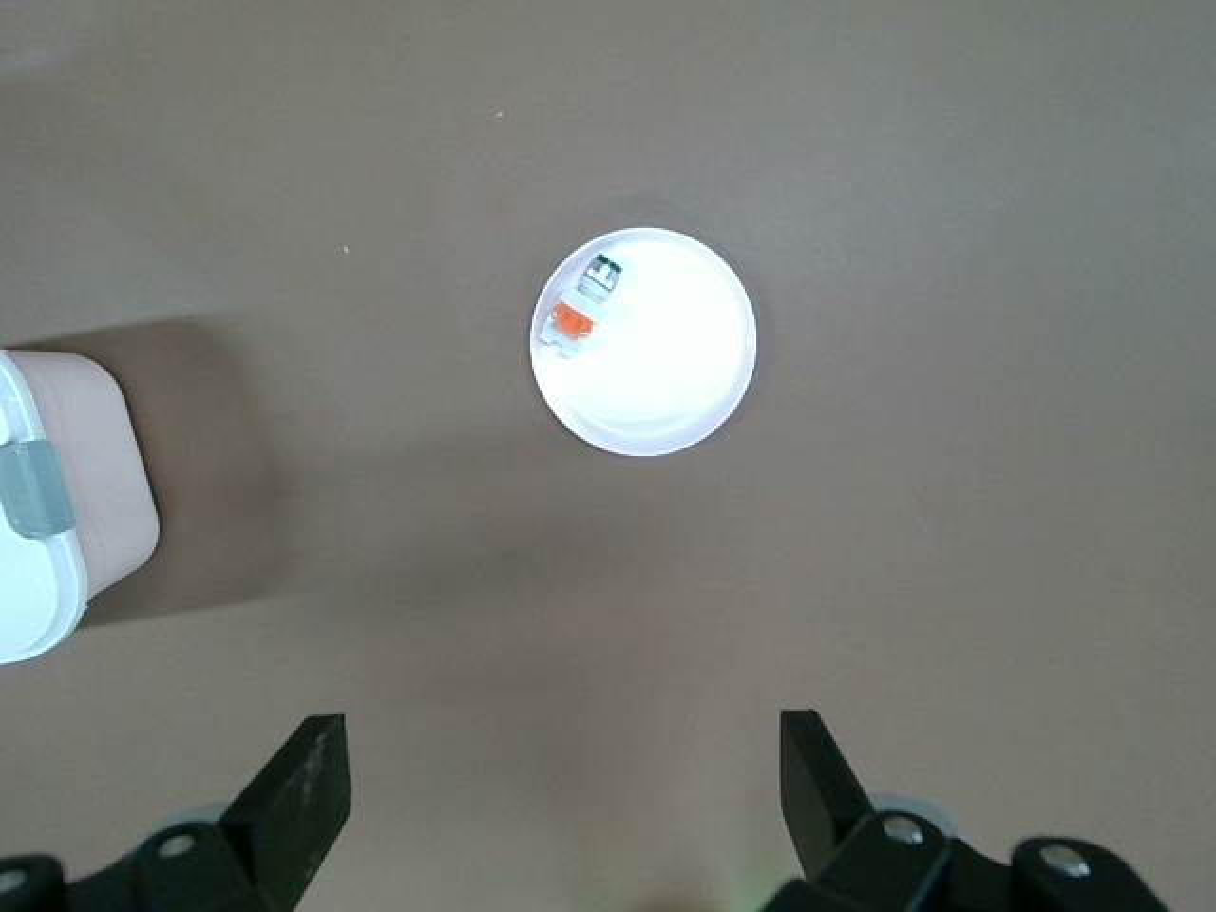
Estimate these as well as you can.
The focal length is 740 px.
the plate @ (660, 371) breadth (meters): 0.183
